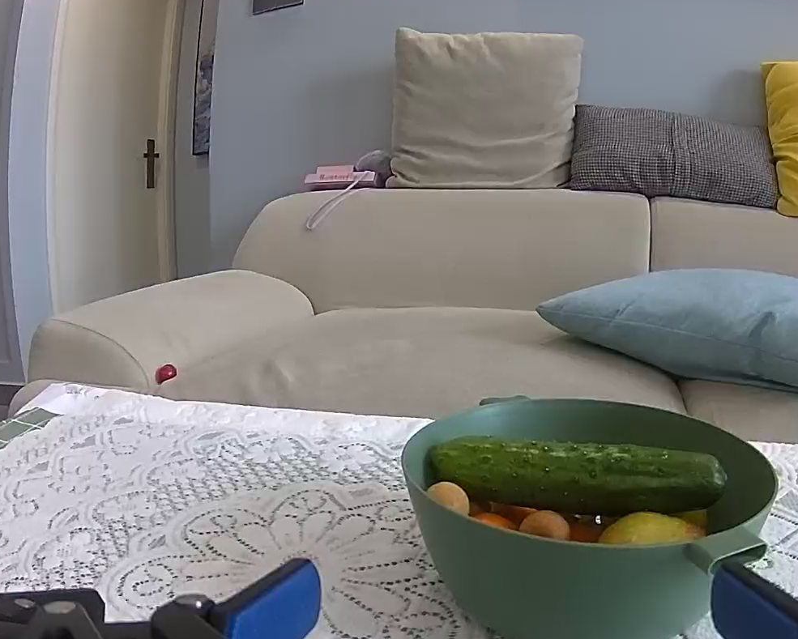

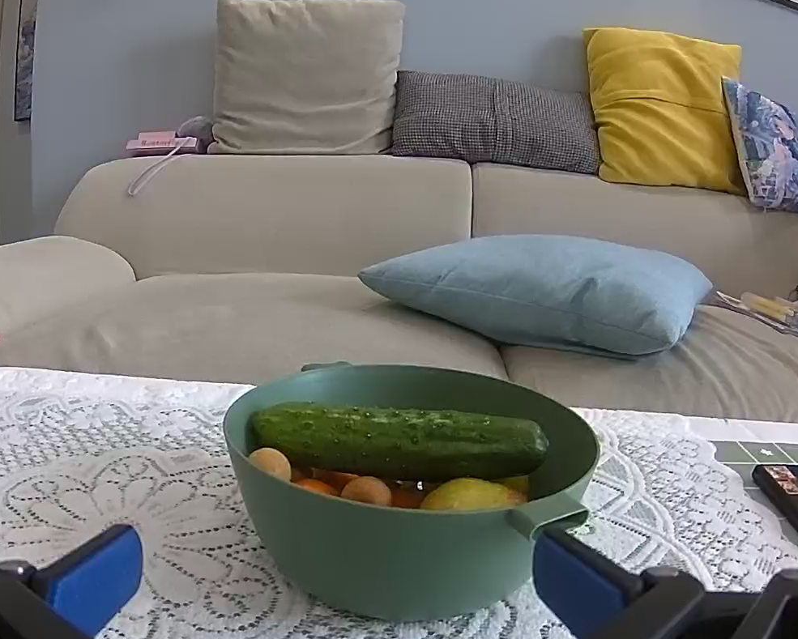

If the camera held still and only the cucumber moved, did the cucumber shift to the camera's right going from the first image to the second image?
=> no
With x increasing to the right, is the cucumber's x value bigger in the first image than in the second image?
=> yes
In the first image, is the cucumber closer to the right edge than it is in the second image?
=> yes
